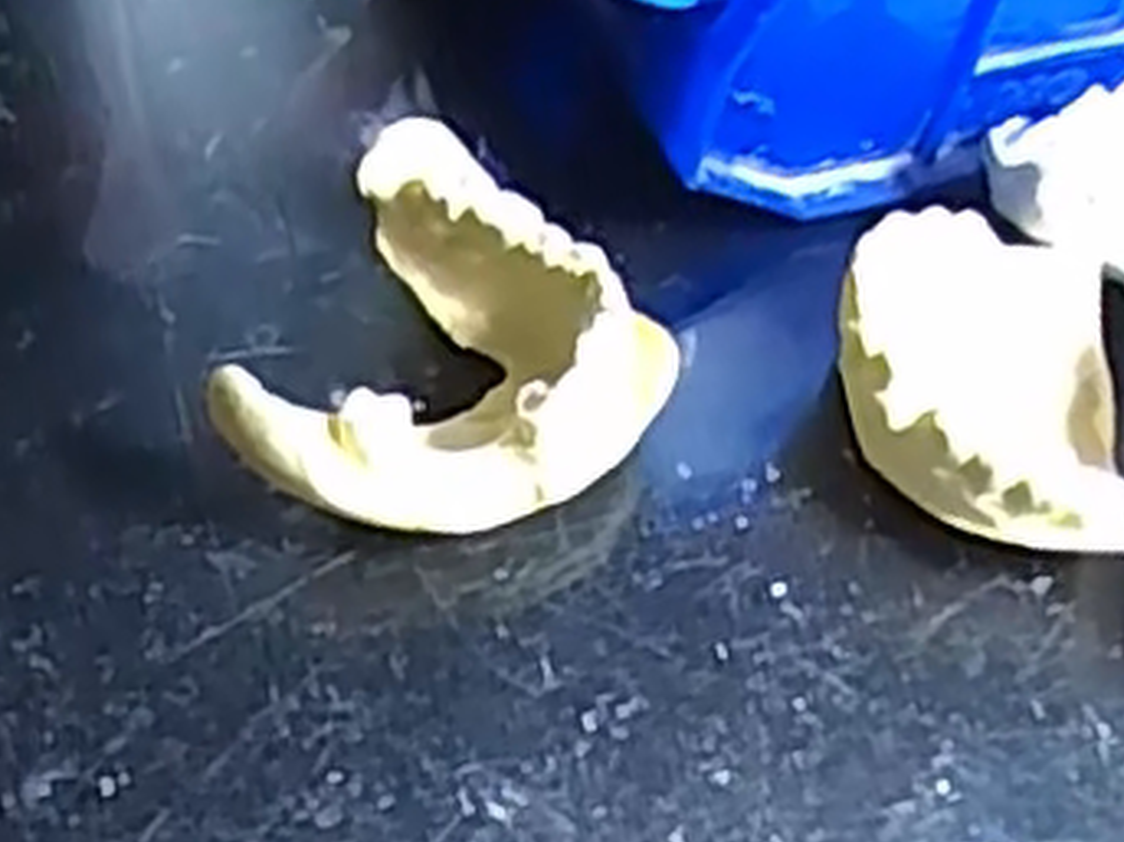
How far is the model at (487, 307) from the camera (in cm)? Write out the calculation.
Opposite edges: (359, 162), (671, 396)
Physical size ≈ 6.0 cm
Size in pixels = √((671 - 359)² + (396 - 162)²) = 390 px
Focal length ≈ 1820 px
Distance = focal length · physical size / size in pixels = 1820 · 6.0 / 390 = 28.0 cm
